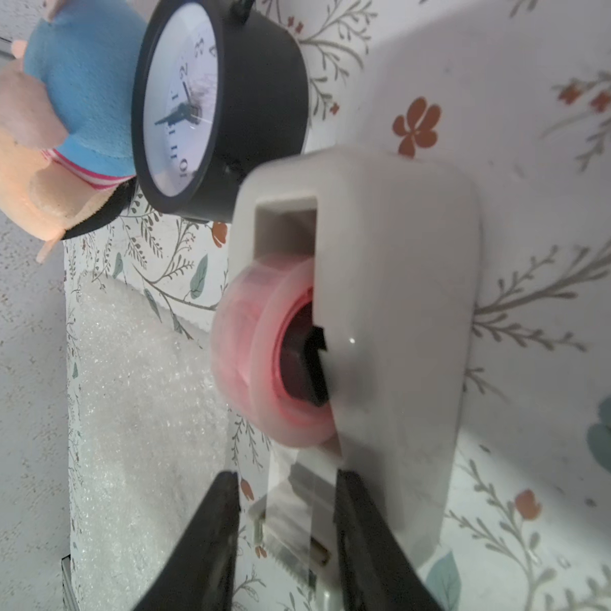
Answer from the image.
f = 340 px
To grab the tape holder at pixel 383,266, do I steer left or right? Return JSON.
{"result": "right"}
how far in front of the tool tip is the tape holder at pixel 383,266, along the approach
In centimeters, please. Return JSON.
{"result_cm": 0.6}
